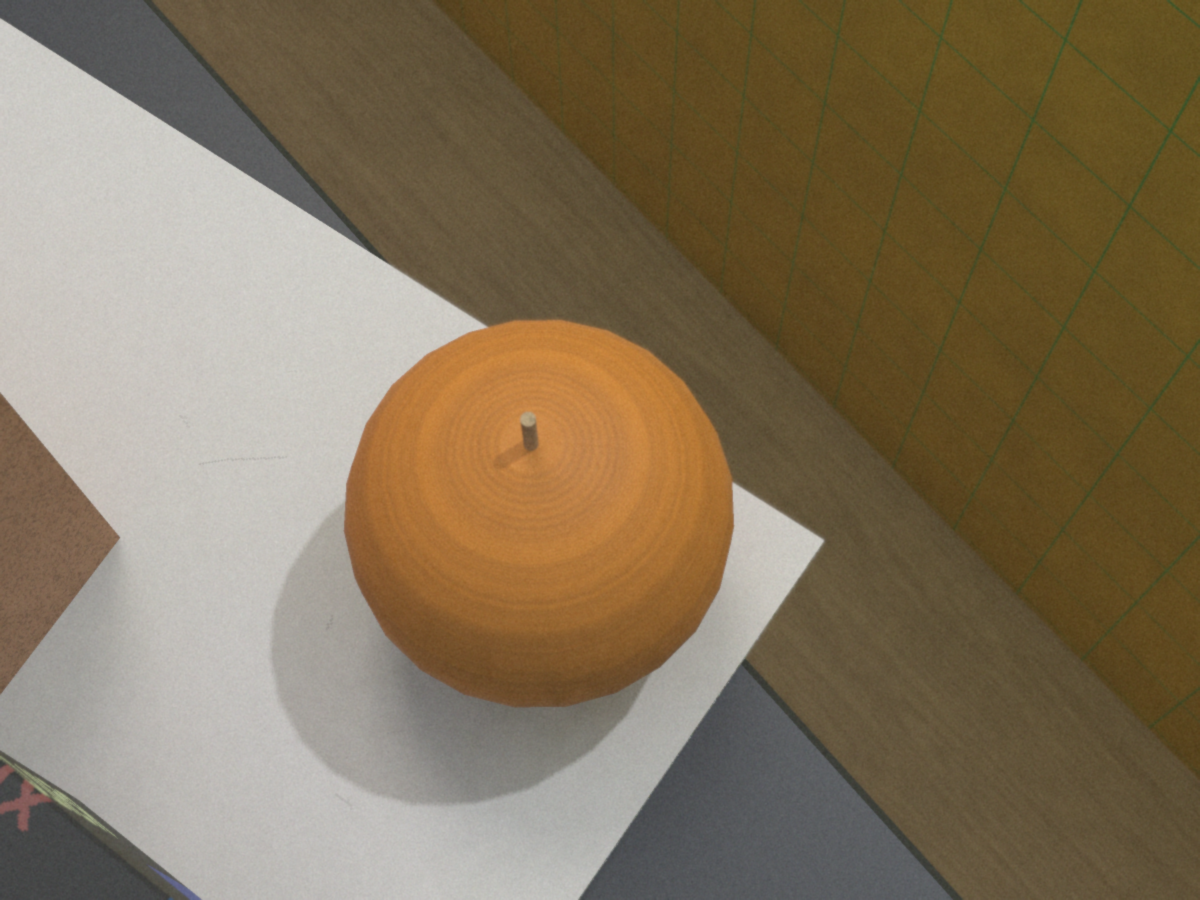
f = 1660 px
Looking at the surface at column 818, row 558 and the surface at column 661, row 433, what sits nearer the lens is the surface at column 661, row 433.
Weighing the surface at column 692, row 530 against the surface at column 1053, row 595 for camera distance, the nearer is the surface at column 692, row 530.
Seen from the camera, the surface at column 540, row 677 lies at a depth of 0.280 m.
